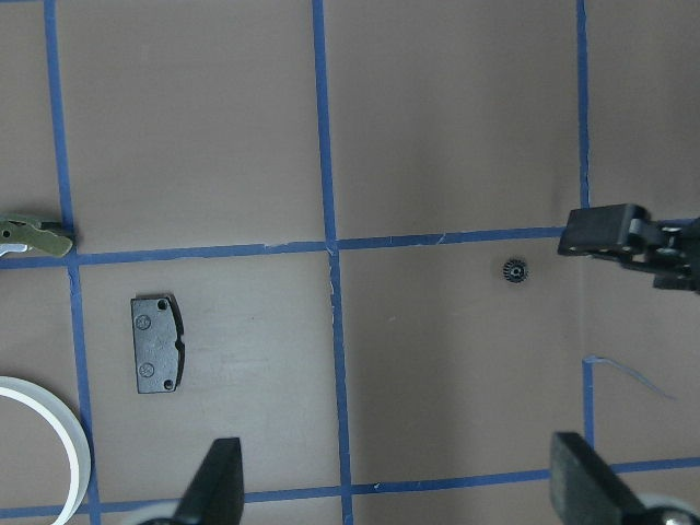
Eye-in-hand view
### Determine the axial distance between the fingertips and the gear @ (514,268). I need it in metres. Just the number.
0.322

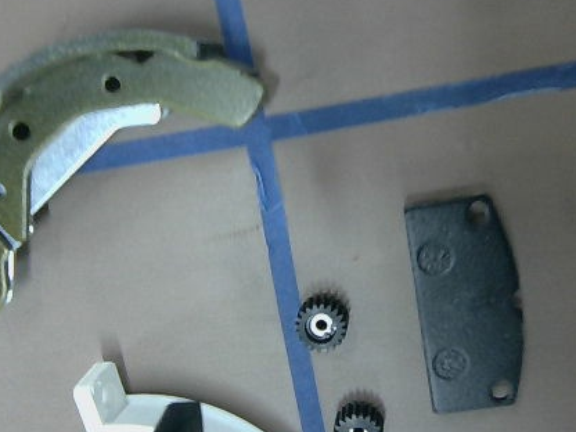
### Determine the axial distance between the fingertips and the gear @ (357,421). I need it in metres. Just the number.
0.106

